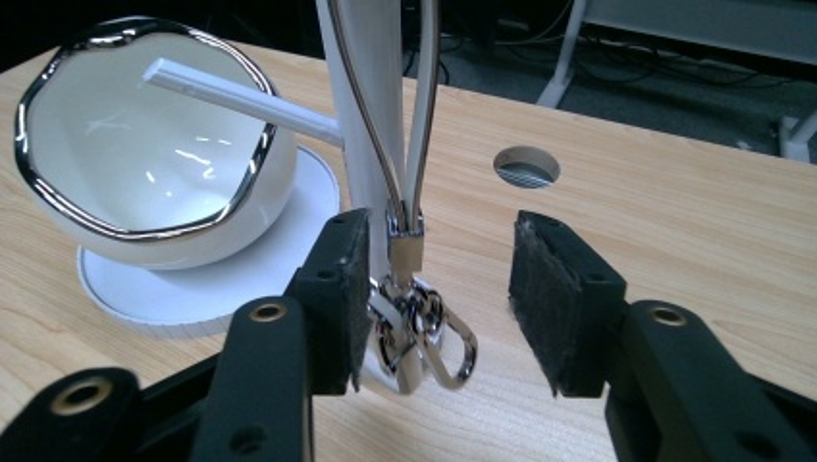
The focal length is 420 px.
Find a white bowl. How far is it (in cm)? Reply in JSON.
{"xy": [157, 172], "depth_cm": 26.3}
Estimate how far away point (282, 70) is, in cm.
42.9
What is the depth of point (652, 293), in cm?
24.4
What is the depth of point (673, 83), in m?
1.594
